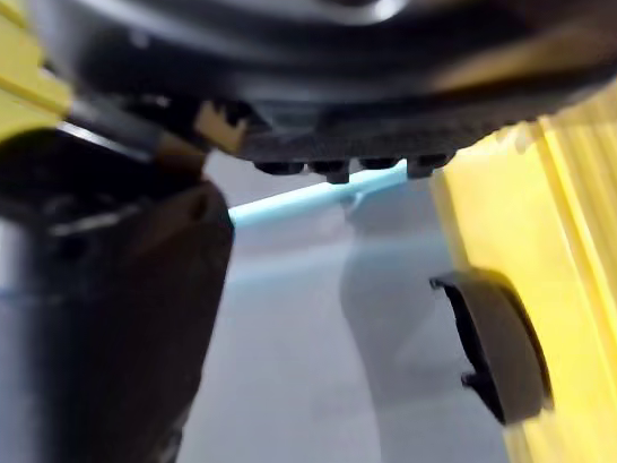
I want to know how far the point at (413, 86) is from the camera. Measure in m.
about 0.051 m
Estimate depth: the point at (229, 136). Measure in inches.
about 2.7 in
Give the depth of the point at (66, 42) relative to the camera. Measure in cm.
about 5.1 cm
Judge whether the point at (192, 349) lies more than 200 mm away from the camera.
no
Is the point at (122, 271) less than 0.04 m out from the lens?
no
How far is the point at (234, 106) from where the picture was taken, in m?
about 0.057 m
